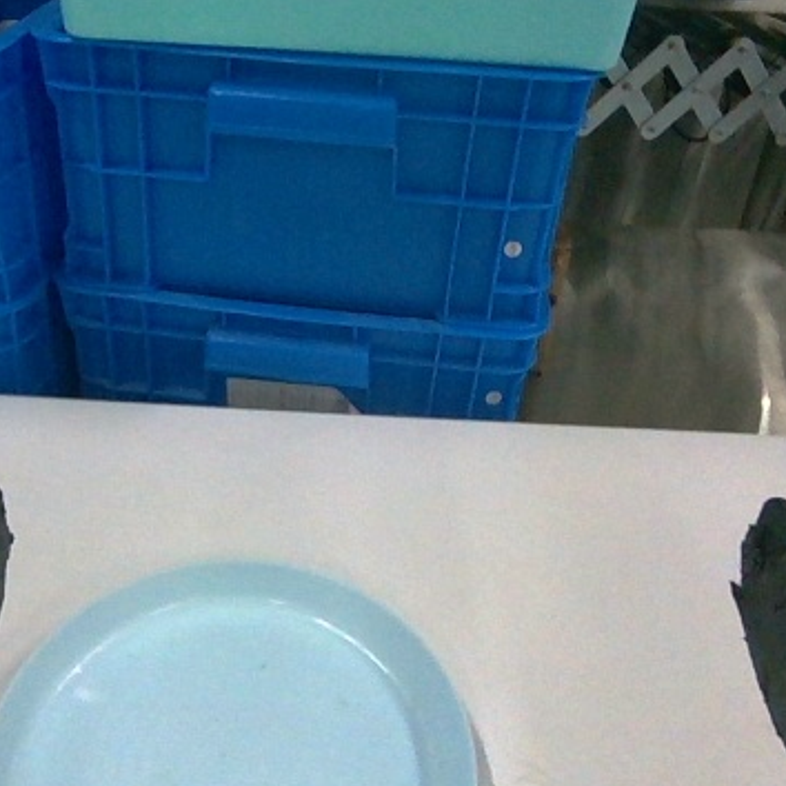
Prompt: Current distance from fingertips to the blue tray? Give it in m. Round it.
Response: around 0.30 m

